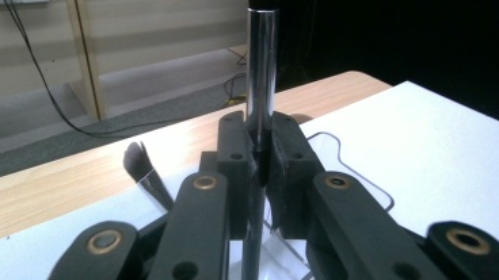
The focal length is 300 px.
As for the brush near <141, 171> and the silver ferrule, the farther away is the brush.
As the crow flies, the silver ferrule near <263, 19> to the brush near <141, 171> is 7.6 cm.
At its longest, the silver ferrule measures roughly 4.1 cm.
